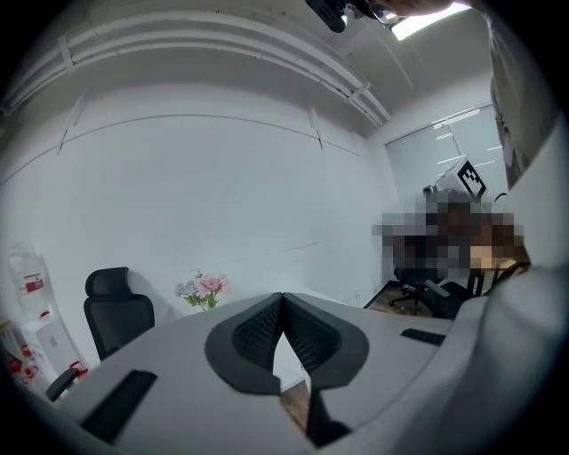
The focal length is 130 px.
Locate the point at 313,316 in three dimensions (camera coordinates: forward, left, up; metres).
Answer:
(0.070, -0.019, -0.054)

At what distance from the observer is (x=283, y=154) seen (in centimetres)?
102.1

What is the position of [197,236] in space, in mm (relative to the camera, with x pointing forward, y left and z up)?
(693, 481, -56)

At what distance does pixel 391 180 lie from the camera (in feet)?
5.515

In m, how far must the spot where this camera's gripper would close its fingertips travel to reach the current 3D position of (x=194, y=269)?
0.776

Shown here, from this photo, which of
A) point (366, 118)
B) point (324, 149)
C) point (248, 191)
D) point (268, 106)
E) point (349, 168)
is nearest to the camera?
point (248, 191)

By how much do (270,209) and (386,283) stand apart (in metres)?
2.223

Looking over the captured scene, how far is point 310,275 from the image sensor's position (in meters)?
1.048

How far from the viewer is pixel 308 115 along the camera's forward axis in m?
1.243

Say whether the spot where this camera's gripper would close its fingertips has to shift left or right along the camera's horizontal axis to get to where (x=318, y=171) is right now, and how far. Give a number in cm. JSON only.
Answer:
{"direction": "right", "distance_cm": 34.2}

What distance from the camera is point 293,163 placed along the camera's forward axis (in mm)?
1064

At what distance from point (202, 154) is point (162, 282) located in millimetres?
807

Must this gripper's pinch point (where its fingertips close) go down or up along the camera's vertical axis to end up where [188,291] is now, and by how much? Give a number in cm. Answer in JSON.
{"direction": "down", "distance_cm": 21.9}

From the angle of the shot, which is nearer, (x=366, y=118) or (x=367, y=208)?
(x=367, y=208)

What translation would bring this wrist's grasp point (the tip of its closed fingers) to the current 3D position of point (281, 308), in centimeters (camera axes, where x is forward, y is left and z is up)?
(-0.9, 0.8, -1.4)

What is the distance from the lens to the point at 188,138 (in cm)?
67.6

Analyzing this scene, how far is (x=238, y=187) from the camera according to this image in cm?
83.2

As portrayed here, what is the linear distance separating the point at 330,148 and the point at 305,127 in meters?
0.367

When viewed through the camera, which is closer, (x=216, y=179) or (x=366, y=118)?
(x=216, y=179)

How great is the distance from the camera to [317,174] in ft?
3.892

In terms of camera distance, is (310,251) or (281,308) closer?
(281,308)

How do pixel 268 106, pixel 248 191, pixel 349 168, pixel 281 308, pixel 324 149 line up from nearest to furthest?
1. pixel 281 308
2. pixel 248 191
3. pixel 268 106
4. pixel 324 149
5. pixel 349 168

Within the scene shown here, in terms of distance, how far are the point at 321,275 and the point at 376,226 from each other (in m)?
1.239

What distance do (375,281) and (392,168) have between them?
1.721 metres

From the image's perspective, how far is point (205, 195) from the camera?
0.730 meters

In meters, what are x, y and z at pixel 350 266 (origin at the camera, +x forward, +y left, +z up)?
(1.311, -0.736, -0.419)

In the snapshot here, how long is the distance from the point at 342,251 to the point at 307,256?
1.512ft
